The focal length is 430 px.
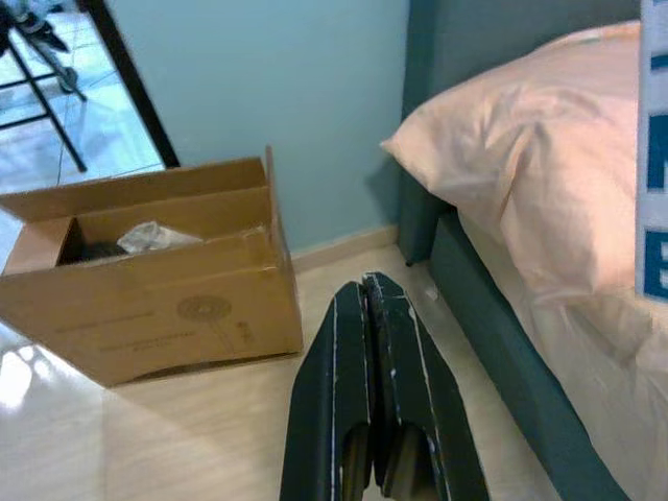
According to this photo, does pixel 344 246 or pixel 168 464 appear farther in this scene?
pixel 344 246

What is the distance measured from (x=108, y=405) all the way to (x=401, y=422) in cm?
95.9

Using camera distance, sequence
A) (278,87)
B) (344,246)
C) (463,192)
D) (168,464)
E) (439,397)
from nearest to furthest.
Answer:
(439,397) < (463,192) < (278,87) < (168,464) < (344,246)

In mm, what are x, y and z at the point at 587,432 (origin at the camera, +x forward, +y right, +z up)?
(576, 337, -245)

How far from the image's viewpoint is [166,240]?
76.4 cm

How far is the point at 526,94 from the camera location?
0.51 m

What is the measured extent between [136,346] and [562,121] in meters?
0.73

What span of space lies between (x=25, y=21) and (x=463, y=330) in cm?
139.5

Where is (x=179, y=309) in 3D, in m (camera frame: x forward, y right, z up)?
(0.679, -0.251, -0.093)

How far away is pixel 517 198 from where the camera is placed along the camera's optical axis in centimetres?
49.3

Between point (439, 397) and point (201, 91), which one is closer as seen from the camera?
point (439, 397)

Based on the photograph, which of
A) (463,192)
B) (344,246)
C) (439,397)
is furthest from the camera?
(344,246)

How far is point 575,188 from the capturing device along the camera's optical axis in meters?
0.43

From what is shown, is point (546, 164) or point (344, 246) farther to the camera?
point (344, 246)

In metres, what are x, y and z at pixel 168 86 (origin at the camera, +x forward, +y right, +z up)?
(0.615, -0.243, 0.237)

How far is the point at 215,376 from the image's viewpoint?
2.869 ft

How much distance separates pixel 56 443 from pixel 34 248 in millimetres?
397

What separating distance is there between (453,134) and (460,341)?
478mm

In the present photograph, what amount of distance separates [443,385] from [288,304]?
66.1 centimetres

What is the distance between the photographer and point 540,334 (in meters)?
0.59

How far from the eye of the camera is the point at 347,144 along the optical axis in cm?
79.0

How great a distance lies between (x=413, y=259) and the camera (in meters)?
0.99

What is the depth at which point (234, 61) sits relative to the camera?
613mm
